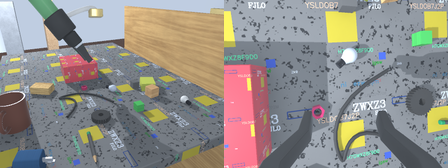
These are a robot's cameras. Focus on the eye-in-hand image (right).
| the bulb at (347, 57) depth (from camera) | 8.6 in |
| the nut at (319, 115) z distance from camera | 9.0 in |
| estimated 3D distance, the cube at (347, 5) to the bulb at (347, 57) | 2.9 in |
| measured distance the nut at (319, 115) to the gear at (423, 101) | 7.6 in |
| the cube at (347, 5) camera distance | 8.3 in |
